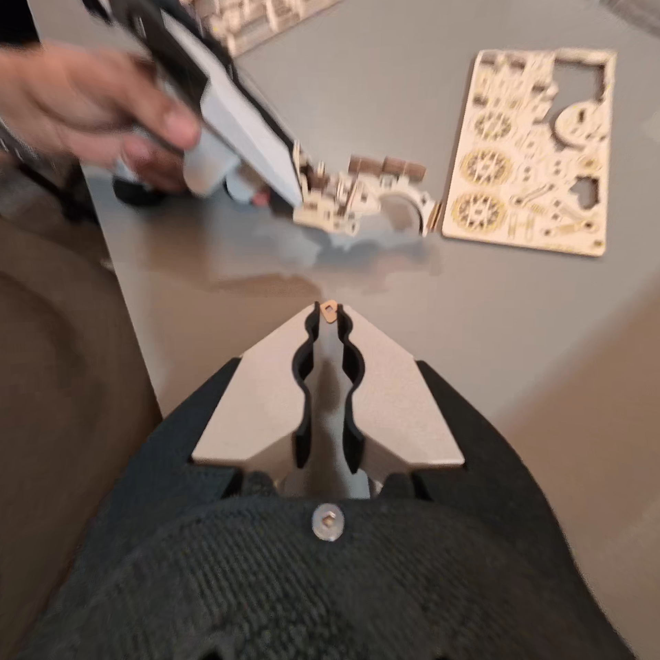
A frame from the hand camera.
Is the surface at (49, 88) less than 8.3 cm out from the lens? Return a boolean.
false
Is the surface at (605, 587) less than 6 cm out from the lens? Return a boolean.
false
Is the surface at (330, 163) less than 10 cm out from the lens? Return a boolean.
false
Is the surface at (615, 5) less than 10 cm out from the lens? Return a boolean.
false
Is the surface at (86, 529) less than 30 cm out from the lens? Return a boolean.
true
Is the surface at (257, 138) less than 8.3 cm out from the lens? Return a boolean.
false
